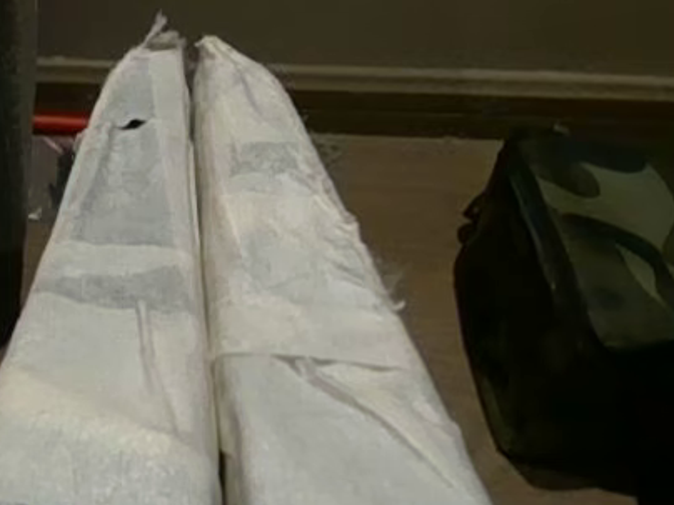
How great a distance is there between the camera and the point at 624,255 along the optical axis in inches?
31.48

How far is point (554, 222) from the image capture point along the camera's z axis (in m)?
0.810

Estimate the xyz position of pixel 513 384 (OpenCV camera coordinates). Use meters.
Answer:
(0.122, 0.095, 0.868)

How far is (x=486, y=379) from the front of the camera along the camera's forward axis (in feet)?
2.992

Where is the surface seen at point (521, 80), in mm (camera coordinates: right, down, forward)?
(165, -163, 1064)

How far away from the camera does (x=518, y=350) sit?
0.855m

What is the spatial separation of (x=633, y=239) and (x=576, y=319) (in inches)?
3.07

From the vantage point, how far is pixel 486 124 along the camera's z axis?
3.588 feet

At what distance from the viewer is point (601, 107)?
109.6cm

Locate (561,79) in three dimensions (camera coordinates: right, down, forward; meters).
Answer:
(0.202, -0.165, 1.072)

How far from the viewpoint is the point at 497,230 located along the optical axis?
34.38 inches

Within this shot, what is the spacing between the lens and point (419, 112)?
1.072m

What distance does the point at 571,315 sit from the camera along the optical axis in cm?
77.6
